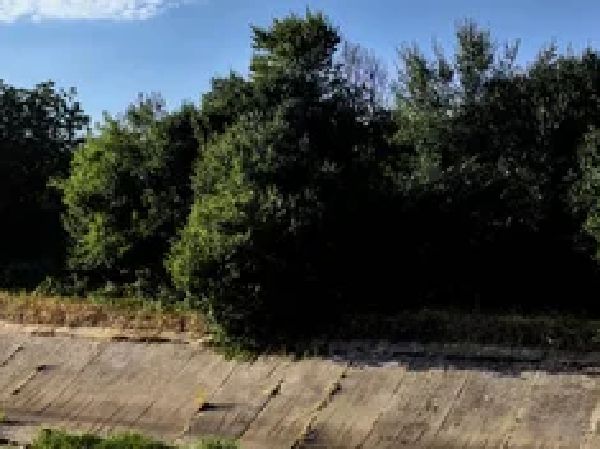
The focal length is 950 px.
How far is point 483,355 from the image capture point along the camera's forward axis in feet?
49.2

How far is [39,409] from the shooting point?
637 inches

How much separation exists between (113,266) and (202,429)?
6.62m

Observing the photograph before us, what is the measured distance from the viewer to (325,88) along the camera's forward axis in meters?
18.7

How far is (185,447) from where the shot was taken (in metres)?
14.0

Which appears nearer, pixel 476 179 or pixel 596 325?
pixel 596 325

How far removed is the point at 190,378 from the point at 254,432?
6.62ft

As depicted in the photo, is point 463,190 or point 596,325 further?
point 463,190

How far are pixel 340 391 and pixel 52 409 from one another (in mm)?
5113

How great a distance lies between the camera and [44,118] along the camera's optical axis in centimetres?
2604

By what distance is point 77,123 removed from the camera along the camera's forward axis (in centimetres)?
2654

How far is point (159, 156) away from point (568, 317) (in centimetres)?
878

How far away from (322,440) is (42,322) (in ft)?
24.1

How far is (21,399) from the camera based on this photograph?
16579mm

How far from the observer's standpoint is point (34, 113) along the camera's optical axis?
2589 centimetres

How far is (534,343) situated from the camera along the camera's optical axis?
1501 centimetres

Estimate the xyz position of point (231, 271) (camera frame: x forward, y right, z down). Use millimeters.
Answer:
(16061, -1181, 802)

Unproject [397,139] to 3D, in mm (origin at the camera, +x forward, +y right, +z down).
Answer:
(19469, 1868, -1697)

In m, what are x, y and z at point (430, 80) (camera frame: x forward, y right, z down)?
(20.20, 2.60, -2.95)

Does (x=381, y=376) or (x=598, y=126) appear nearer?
(x=381, y=376)

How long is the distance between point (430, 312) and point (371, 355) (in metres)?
1.30
